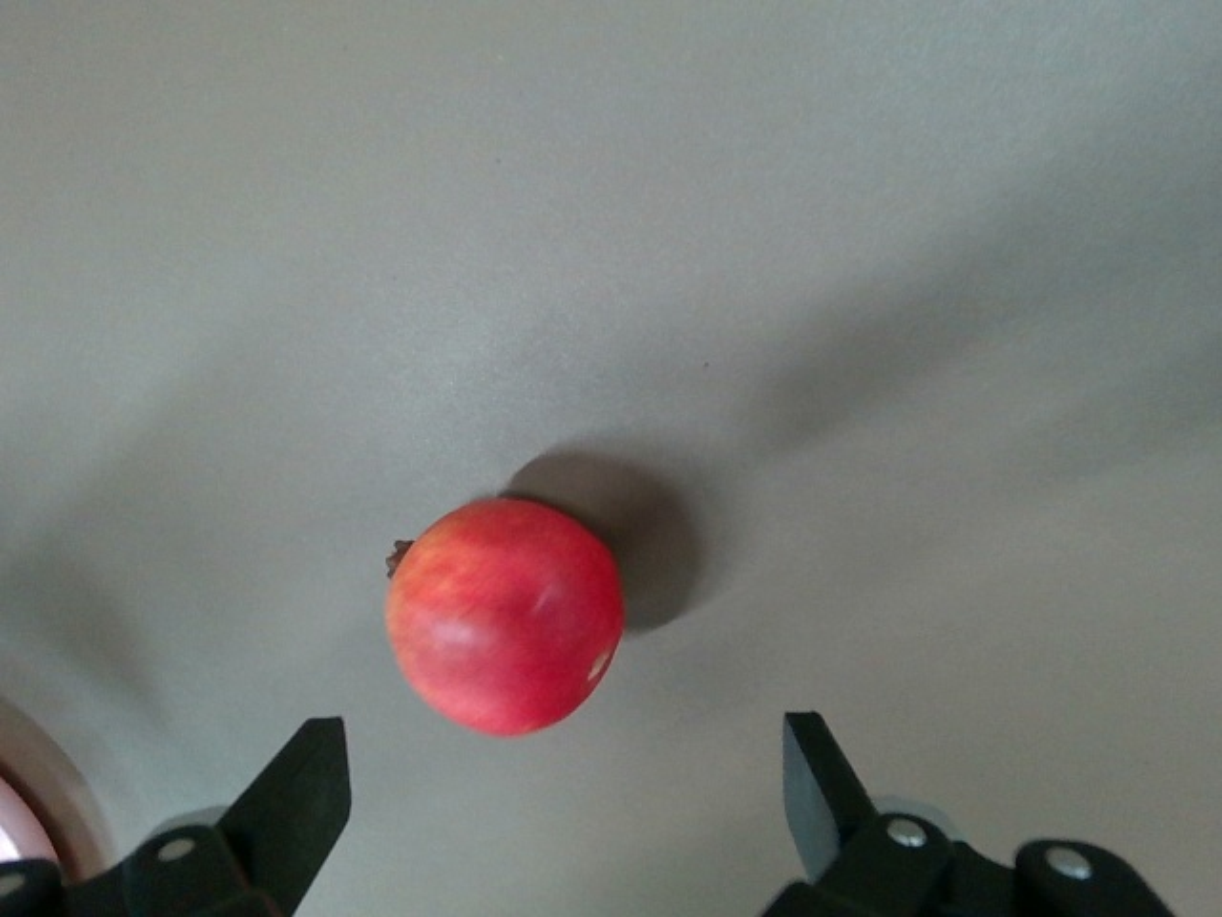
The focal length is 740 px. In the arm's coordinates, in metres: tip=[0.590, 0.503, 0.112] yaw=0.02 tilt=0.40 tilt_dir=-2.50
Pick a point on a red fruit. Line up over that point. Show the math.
Red fruit: pixel (503, 602)
Spot straight below the gripper: (682, 530)
Gap right in the image ≈ -0.040 m
Gap up in the image ≈ -0.001 m
Image right, in the arm's axes = (cos(yaw), sin(yaw)) = (cos(0.02), sin(0.02)) = (1.000, 0.020)
Image up, in the arm's axes = (-sin(yaw), cos(yaw)) = (-0.020, 1.000)
Move = gap right × image right + gap up × image up = -0.040 × (1.000, 0.020) + (-0.001) × (-0.020, 1.000) = (-0.040, -0.002) m
Target = tip + move = (0.590, 0.503) + (-0.040, -0.002) = (0.550, 0.501) m
Length of the move = √((-0.040)² + (-0.002)²) = 0.040 m
Already lined up (within 0.02 m)? 0.040 ≥ 0.02, so no
